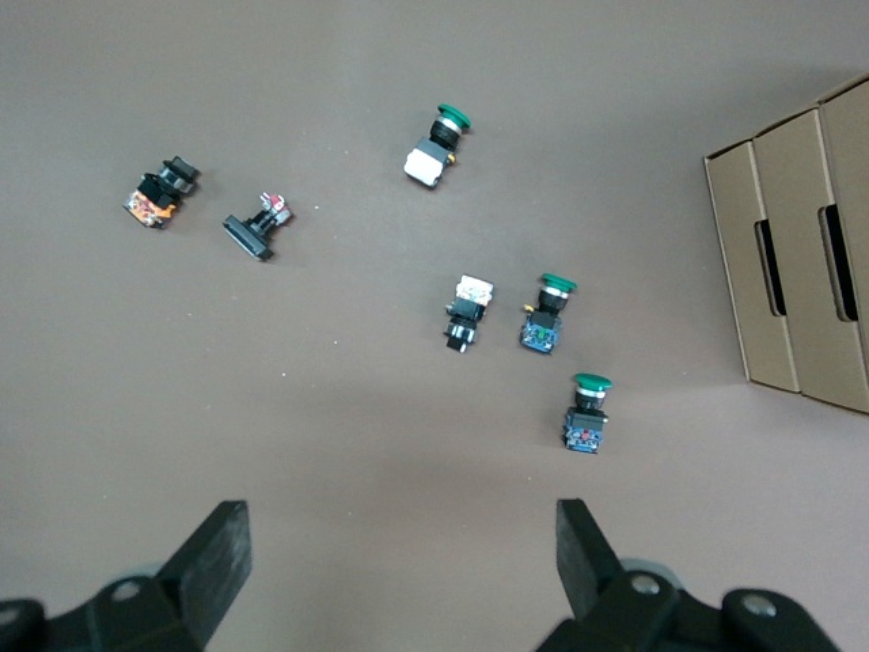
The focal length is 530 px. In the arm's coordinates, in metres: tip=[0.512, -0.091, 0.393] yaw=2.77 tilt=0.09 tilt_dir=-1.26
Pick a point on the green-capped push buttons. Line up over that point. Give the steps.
Green-capped push buttons: at (543, 319)
Going straight down, the gripper lands at: (446, 367)
Error right in the picture ≈ 0.099 m
Error up in the picture ≈ 0.051 m
Picture right, in the arm's axes = (cos(yaw), sin(yaw)) = (cos(2.77), sin(2.77)) = (-0.932, 0.363)
Picture up, in the arm's axes = (-sin(yaw), cos(yaw)) = (-0.363, -0.932)
Move = error right × picture right + error up × picture up = 0.099 × (-0.932, 0.363) + 0.051 × (-0.363, -0.932) = (-0.111, -0.012) m
Goal = tip + move = (0.512, -0.091) + (-0.111, -0.012) = (0.401, -0.103) m
Distance to move = √((-0.111)² + (-0.012)²) = 0.112 m
Lined up already (within 0.02 m)? 0.112 ≥ 0.02, so no
